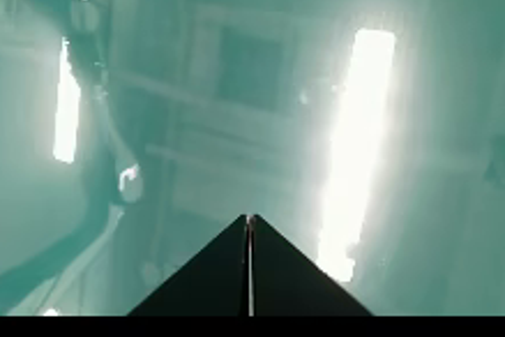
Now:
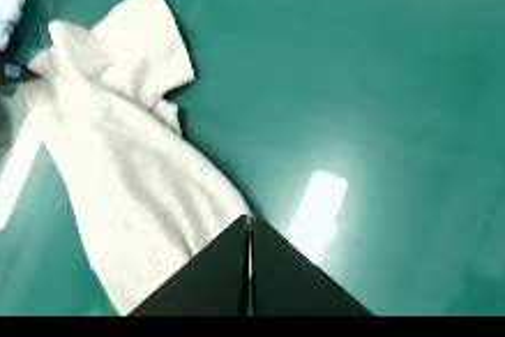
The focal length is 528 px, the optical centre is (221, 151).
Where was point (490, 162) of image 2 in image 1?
out of view
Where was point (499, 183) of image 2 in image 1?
out of view
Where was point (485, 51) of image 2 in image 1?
out of view
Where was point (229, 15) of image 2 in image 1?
out of view
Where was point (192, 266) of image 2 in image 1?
on the gripper
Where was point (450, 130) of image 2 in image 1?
out of view
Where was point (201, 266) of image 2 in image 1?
on the gripper
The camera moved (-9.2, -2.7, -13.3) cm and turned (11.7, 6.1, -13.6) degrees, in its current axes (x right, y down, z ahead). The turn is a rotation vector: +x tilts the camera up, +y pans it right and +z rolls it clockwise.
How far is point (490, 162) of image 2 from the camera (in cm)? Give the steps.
Same point in image 1: out of view, so can't triangulate
Depth by eye: about 43.4 cm
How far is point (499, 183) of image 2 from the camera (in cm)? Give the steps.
Same point in image 1: out of view, so can't triangulate
Depth by eye: about 42.9 cm
